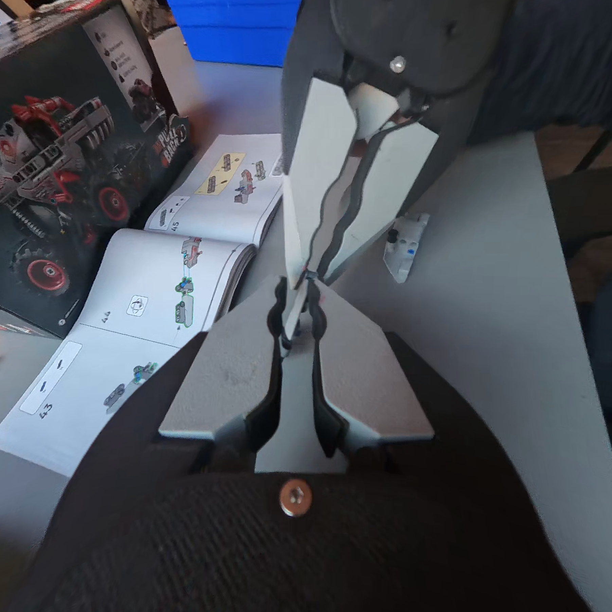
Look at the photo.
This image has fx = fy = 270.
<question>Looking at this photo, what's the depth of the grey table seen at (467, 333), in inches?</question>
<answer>7.4 in</answer>
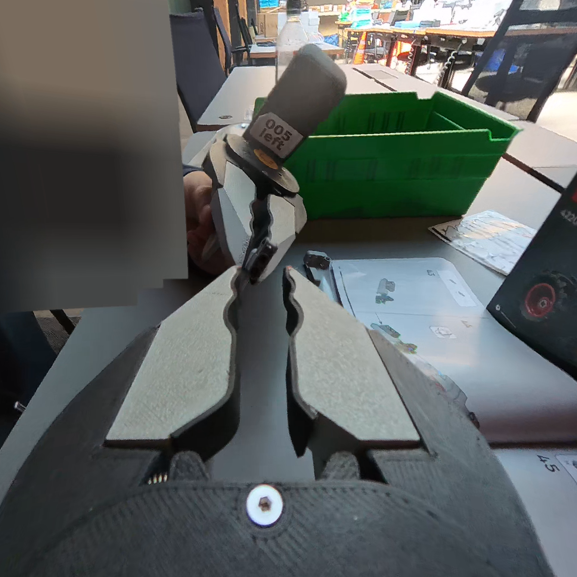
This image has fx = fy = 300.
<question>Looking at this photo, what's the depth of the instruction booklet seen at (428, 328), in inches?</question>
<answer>9.7 in</answer>
